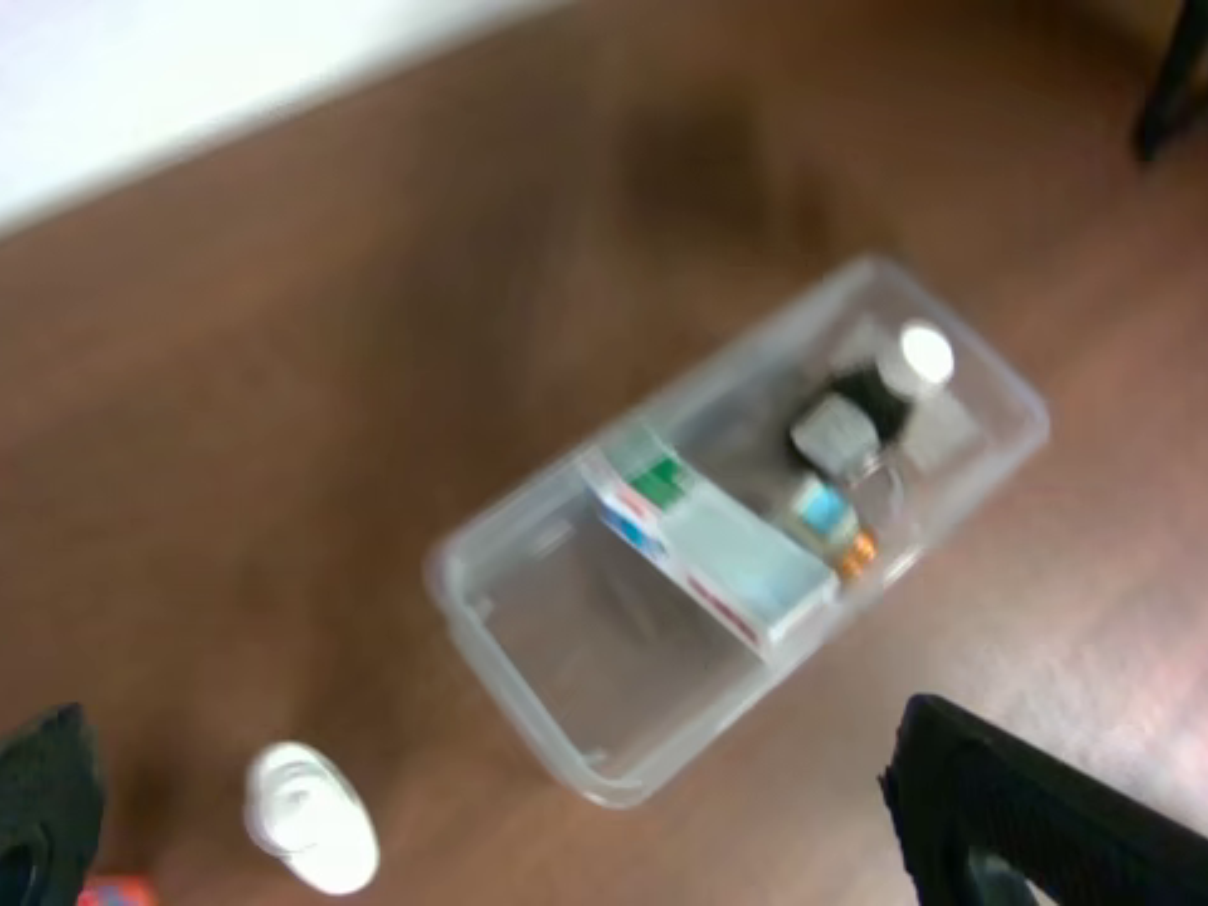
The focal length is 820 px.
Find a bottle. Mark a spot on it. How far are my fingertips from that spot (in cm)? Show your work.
Where the fingertips would meet: pixel (495, 744), depth ≈ 9.5 cm
Bottle: pixel (849, 424), depth ≈ 45.7 cm
Ahead = object depth - fingertip depth = 45.7 - 9.5 = 36.2 cm
Right of the fingertips ≈ 19.5 cm
Down from the fingertips ≈ -5.1 cm
Total distance = sqrt(ahead^2 + right^2 + down^2) = sqrt(36.2^2 + 19.5^2 + (-5.1)^2) = 41.4 cm
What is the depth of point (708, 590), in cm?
40.5
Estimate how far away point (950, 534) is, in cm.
48.7
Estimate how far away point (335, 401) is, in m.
0.485
